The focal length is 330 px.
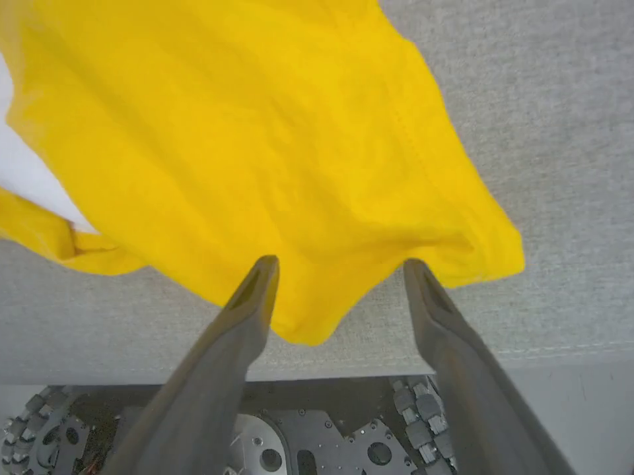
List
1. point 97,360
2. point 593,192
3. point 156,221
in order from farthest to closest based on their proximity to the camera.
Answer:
1. point 97,360
2. point 156,221
3. point 593,192

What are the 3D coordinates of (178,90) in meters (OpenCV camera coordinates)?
(-0.051, -0.054, 0.121)

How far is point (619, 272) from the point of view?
109 mm

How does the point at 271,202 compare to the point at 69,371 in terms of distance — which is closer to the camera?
the point at 271,202

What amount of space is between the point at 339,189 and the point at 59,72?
0.394 ft

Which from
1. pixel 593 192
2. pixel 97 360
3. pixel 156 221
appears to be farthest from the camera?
pixel 97 360

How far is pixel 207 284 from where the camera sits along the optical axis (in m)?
0.134

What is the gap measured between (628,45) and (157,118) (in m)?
0.164

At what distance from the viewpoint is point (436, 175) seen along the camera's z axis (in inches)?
4.47

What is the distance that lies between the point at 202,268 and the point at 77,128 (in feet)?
0.239

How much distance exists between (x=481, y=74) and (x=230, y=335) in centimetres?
11.5

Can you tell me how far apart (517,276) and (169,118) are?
0.469 ft

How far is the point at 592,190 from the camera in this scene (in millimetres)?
107

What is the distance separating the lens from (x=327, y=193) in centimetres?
11.6

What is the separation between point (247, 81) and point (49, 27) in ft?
0.258

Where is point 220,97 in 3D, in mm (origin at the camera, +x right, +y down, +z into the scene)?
(-35, -51, 121)

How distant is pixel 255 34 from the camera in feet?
0.351

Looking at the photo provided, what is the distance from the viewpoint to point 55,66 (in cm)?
12.7

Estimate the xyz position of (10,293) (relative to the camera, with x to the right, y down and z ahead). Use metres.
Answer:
(-0.175, 0.032, 0.187)

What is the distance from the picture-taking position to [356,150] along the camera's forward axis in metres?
0.112

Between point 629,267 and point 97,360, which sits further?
point 97,360

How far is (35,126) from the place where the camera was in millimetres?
128
